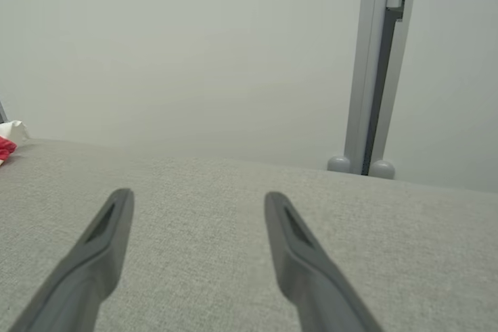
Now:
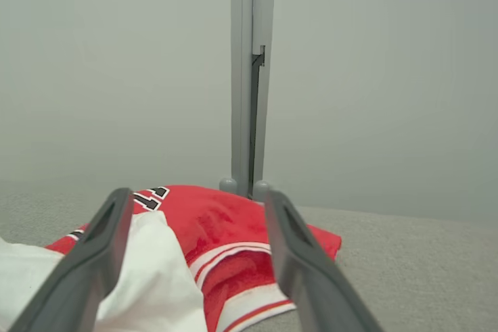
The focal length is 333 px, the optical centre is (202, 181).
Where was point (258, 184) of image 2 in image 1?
[377, 164]
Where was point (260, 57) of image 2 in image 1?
[397, 10]
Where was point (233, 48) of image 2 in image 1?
[362, 5]
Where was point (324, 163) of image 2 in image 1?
[466, 142]
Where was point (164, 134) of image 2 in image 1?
[268, 105]
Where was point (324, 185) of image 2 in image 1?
[462, 169]
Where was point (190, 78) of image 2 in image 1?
[306, 40]
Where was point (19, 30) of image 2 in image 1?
out of view
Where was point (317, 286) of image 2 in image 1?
on the gripper
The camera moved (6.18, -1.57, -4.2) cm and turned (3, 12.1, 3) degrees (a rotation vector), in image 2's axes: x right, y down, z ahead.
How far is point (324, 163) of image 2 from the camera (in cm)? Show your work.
In image 1: (466, 142)
Lens distortion: too large to triangulate
Estimated depth ≈ 61.2 cm
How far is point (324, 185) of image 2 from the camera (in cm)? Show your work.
In image 1: (462, 169)
Lens distortion: too large to triangulate
Estimated depth ≈ 63.1 cm
